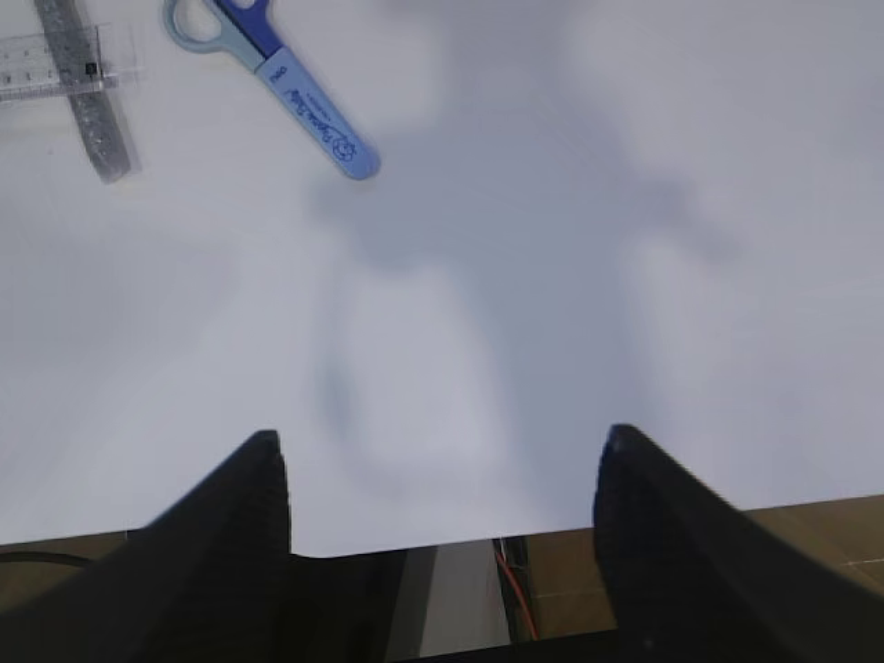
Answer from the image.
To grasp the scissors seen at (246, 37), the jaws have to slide left.
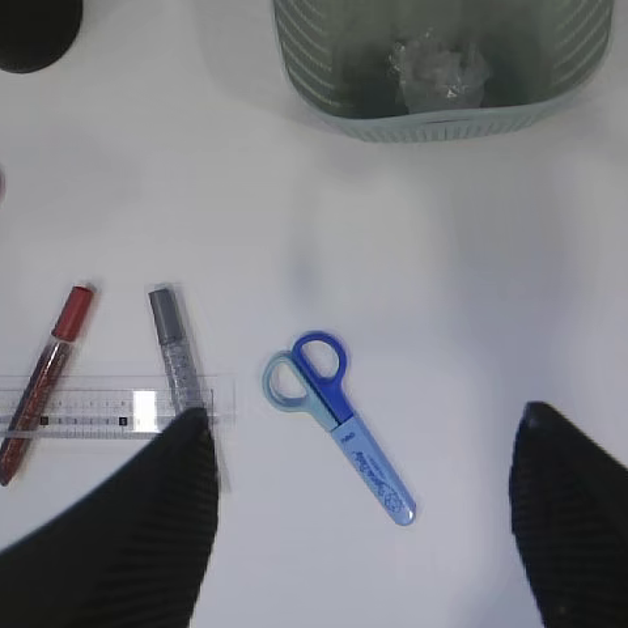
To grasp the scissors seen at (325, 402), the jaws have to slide left.
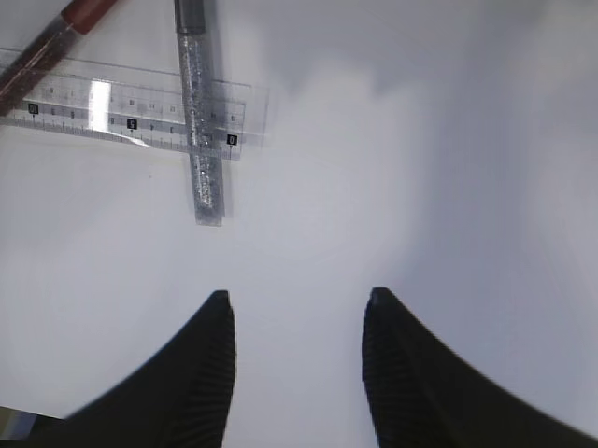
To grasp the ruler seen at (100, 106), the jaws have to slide left.
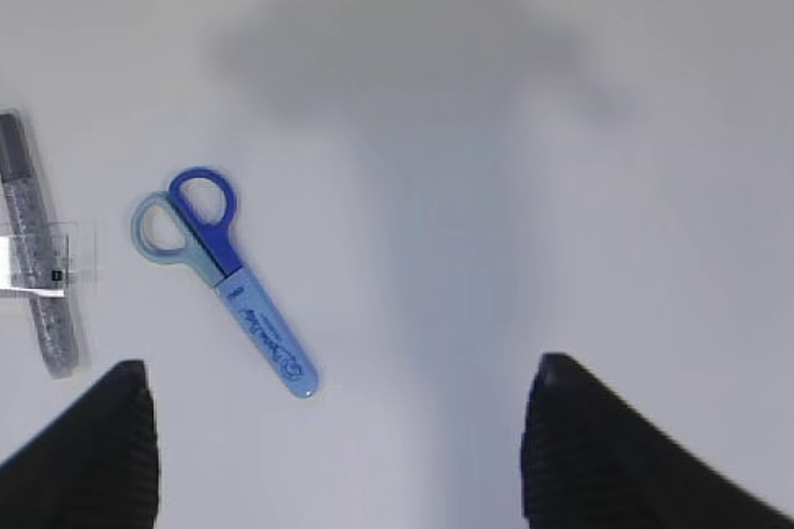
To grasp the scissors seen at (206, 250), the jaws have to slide left.
